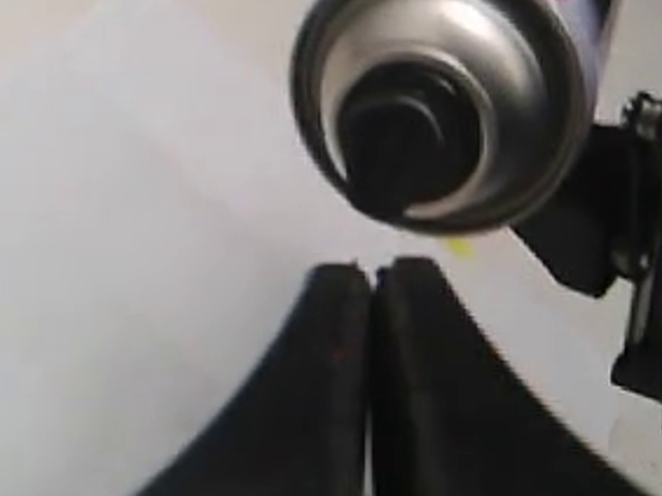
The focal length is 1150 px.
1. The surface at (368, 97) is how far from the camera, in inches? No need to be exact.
8 inches
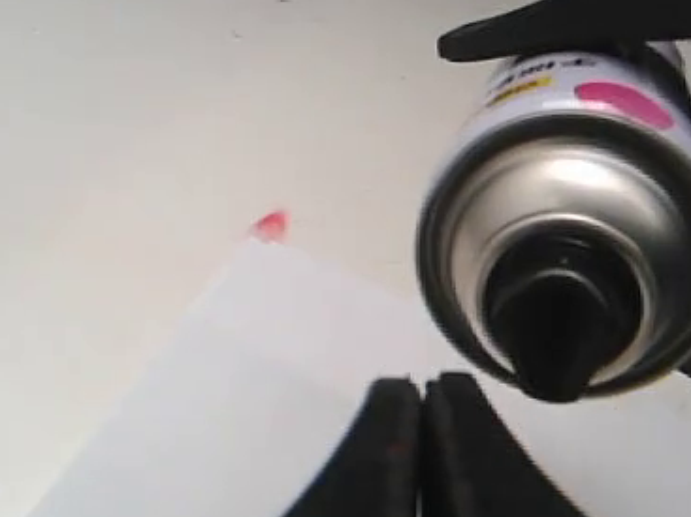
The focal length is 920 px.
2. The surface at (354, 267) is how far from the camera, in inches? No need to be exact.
16 inches
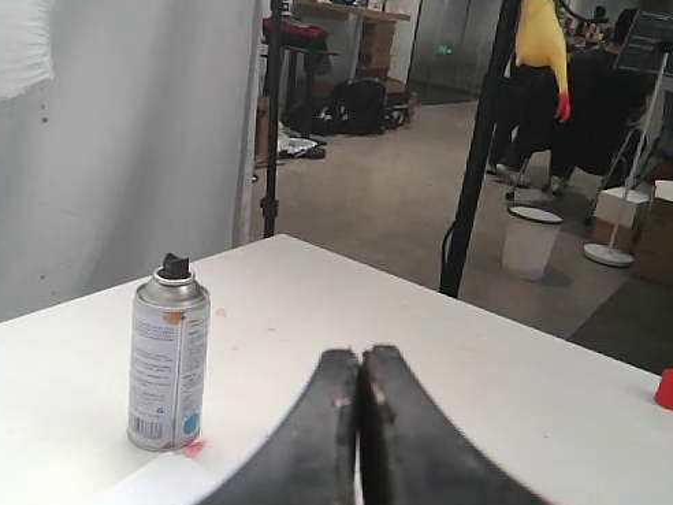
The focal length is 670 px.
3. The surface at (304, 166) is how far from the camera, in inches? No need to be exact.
191 inches
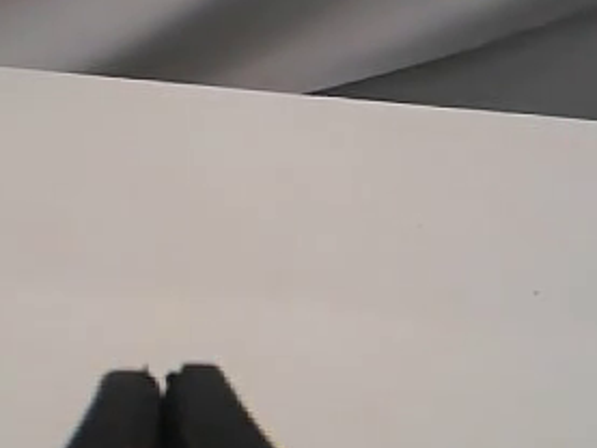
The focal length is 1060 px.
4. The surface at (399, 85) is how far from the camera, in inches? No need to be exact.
38 inches
